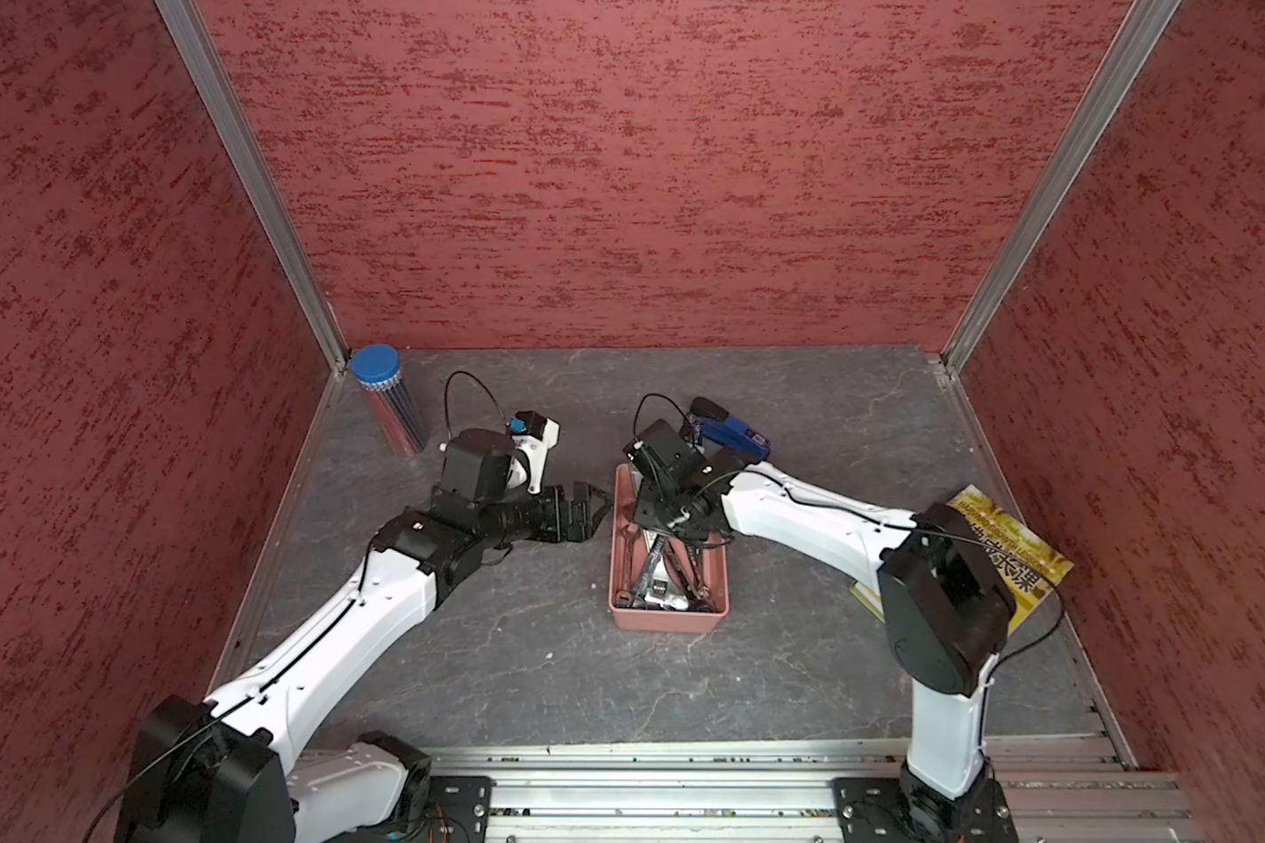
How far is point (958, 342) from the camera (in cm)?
122.7
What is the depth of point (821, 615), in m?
0.918
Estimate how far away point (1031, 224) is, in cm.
102.8
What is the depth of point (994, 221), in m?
1.053
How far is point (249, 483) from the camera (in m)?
0.996
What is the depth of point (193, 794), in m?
0.434
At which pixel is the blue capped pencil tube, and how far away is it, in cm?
(376, 368), 93.7 cm
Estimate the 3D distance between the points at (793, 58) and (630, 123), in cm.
23.0
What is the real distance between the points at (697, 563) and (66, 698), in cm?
74.3
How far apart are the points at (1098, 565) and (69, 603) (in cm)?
126.2
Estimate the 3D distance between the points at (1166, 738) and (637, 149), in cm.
103.5
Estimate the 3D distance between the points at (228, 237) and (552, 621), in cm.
71.9
